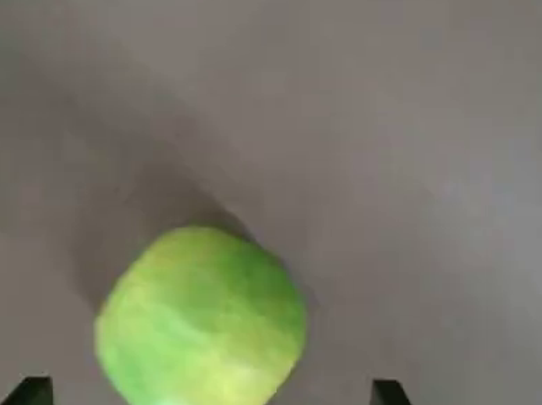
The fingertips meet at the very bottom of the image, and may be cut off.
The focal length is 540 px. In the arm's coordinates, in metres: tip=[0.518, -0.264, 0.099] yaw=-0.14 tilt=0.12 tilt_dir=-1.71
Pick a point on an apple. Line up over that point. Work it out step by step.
Apple: at (200, 330)
Going straight down, the gripper lands at: (222, 334)
Gap right in the picture ≈ -0.008 m
Gap up in the picture ≈ 0.001 m
Picture right, in the arm's axes = (cos(yaw), sin(yaw)) = (cos(-0.14), sin(-0.14)) = (0.990, -0.140)
Picture up, in the arm's axes = (-sin(yaw), cos(yaw)) = (0.140, 0.990)
Move = gap right · picture right + gap up · picture up = -0.008 · (0.990, -0.140) + 0.001 · (0.140, 0.990) = (-0.008, 0.002) m
Goal = tip + move = (0.518, -0.264) + (-0.008, 0.002) = (0.510, -0.262) m
Distance to move = √((-0.008)² + 0.002²) = 0.008 m
Lined up already (within 0.02 m)? 0.008 < 0.02, so yes
